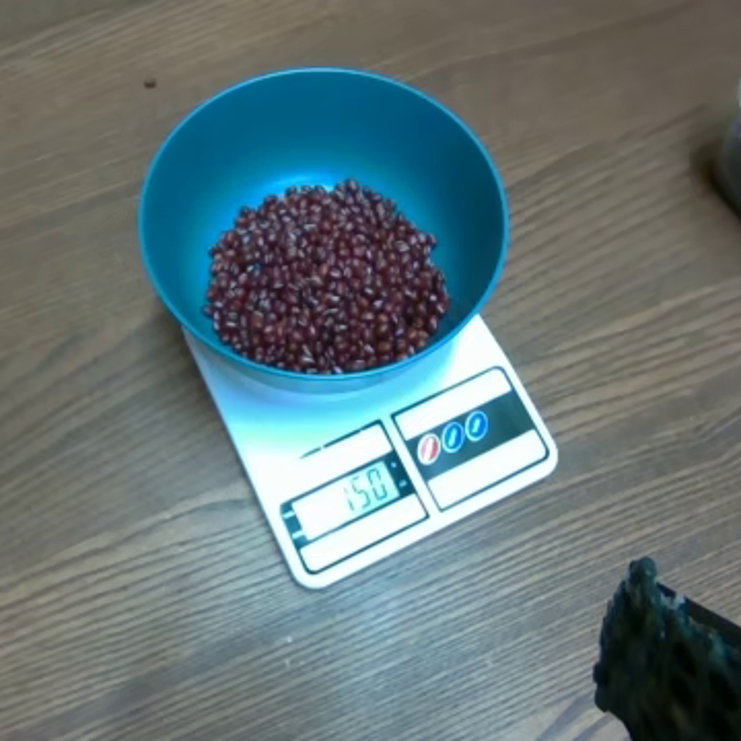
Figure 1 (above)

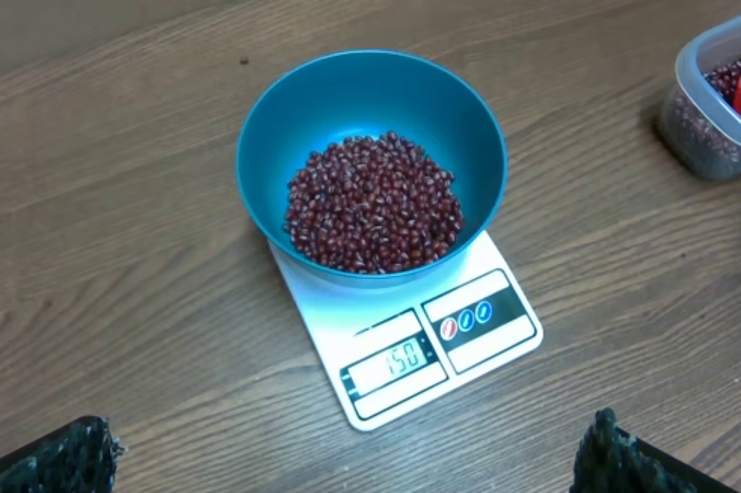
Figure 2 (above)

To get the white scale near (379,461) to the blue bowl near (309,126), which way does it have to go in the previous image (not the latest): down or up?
up

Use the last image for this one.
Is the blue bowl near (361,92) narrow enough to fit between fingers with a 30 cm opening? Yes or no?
Yes.

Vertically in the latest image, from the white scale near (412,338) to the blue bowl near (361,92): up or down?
up

